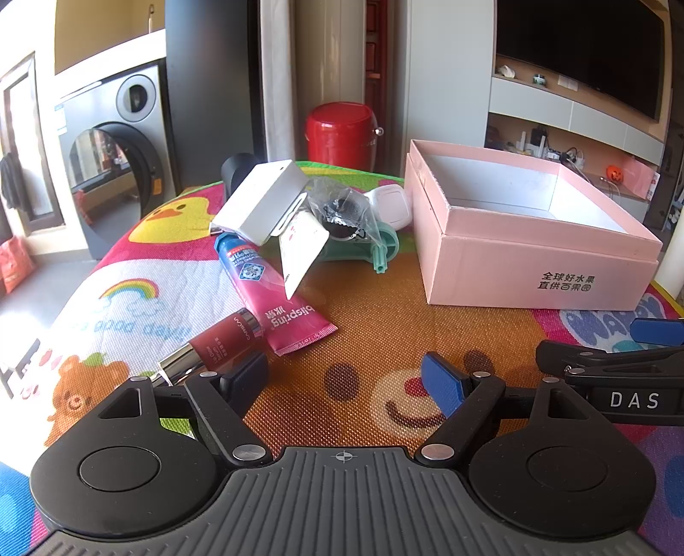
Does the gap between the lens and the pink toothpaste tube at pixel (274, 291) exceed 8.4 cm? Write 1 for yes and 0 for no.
1
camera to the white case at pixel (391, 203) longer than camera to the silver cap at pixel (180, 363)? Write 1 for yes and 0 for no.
1
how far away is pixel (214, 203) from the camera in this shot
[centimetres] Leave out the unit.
34.0
